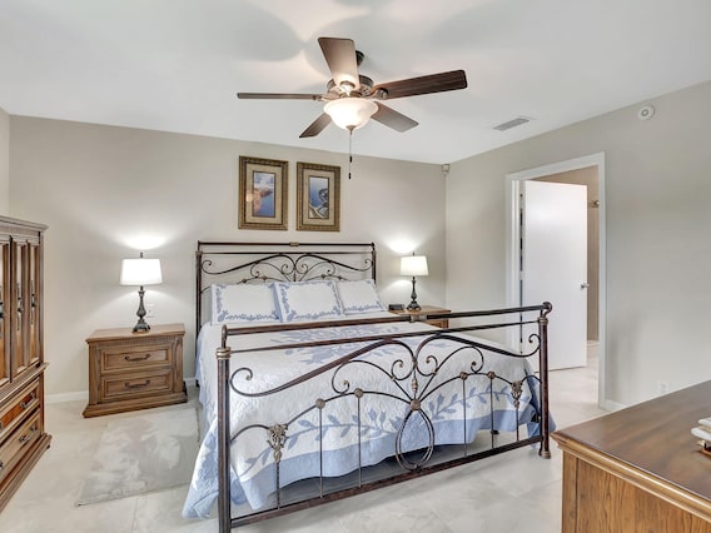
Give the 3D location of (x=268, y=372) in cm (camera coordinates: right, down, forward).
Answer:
(-46, 56, 196)

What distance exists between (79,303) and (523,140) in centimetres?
468

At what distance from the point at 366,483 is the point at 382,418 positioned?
0.33 metres

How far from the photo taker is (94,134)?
3.36 meters

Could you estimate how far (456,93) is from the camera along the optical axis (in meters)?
2.87

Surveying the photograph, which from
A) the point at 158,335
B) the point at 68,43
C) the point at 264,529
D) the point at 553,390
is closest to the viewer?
the point at 264,529

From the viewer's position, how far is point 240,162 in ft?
12.9

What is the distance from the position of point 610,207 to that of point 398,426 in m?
2.68

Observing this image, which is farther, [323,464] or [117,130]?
[117,130]

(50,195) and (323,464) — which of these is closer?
(323,464)

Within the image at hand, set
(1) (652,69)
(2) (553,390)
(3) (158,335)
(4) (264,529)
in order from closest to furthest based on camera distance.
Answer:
1. (4) (264,529)
2. (1) (652,69)
3. (3) (158,335)
4. (2) (553,390)

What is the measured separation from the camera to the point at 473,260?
4758 mm

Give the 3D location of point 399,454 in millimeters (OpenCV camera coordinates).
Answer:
(235, 1012, 2030)

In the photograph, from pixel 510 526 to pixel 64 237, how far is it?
3.97 meters

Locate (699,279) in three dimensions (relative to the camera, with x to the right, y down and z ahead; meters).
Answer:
(2.46, 0.09, 2.80)

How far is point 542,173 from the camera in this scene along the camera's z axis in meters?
3.88

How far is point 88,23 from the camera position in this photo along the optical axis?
1.94m

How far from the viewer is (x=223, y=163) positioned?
3866 mm

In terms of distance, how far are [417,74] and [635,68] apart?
1.42 m

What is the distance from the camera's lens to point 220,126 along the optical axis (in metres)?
3.51

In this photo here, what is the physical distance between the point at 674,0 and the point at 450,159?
3.03 m

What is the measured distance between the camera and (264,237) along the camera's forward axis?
4.10 meters

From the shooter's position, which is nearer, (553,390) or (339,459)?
(339,459)
